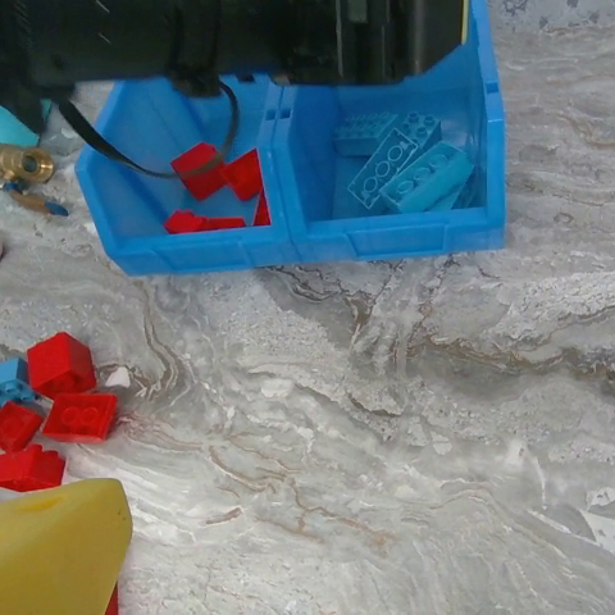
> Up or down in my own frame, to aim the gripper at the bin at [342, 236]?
Down
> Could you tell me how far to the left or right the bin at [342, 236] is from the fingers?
Left: 18 mm
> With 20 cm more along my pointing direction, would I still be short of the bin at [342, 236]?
Yes
